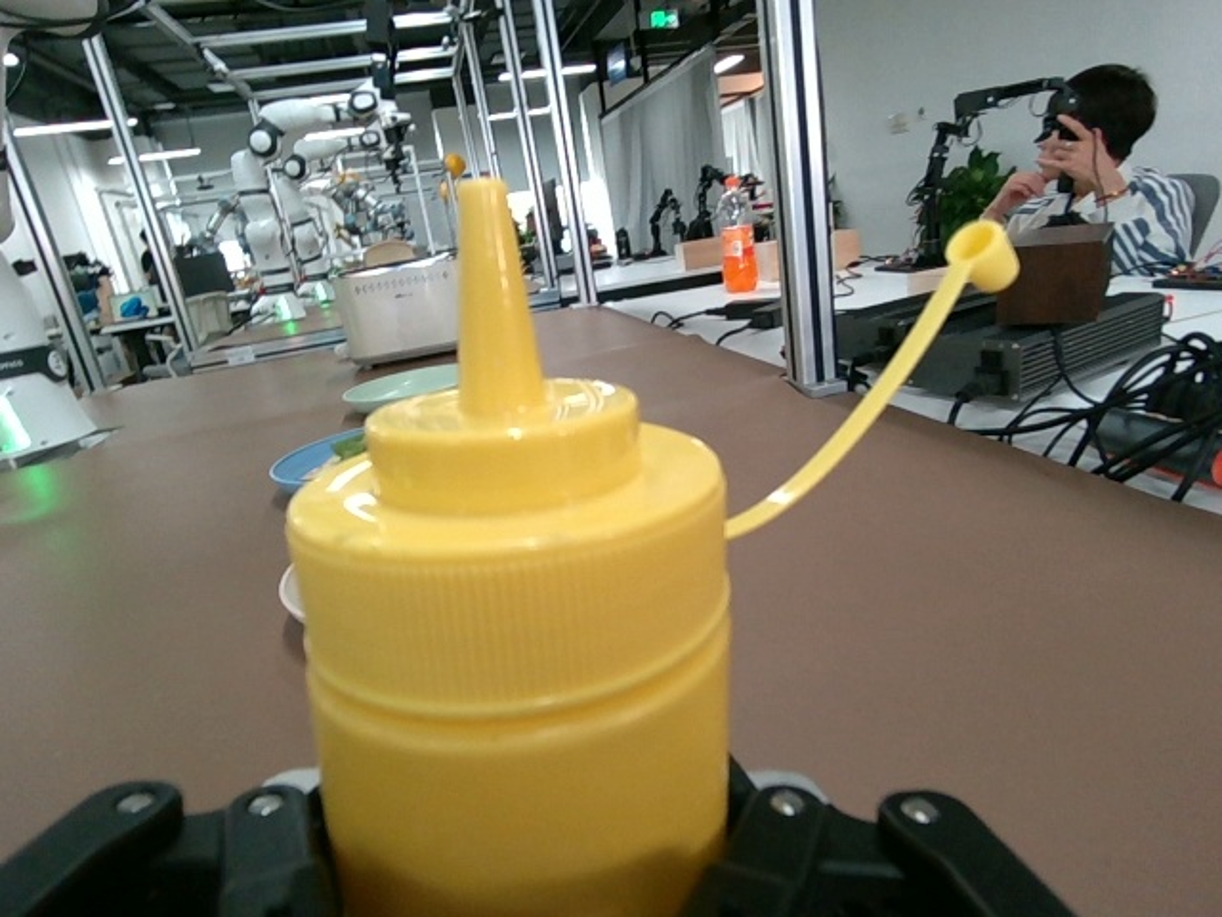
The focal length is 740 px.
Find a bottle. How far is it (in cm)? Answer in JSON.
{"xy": [516, 583], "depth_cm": 8.3}
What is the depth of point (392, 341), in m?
1.368
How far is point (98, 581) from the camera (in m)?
0.548
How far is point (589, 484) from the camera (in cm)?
9.1
